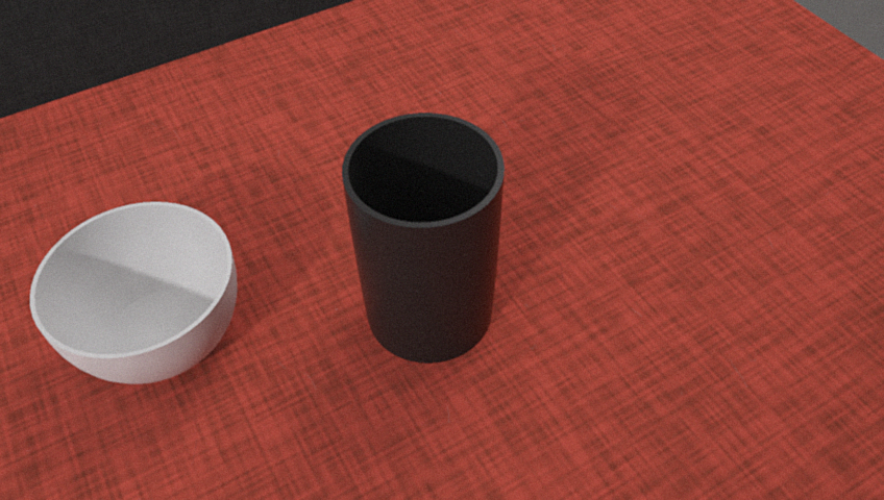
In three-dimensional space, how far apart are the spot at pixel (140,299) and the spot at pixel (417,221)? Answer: 18 cm.
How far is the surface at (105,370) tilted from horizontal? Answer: 84°.
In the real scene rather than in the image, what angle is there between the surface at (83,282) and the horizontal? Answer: 70°.
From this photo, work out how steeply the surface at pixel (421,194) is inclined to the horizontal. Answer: 89°.
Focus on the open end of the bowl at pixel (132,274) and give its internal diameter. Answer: 10 cm.
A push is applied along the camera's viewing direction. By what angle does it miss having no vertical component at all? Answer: 51°.
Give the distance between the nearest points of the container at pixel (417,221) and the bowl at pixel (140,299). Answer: 7 cm.
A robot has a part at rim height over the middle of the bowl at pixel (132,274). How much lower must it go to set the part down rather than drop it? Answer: 6 cm.
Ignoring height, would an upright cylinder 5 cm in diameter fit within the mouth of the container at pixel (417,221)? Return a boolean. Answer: True
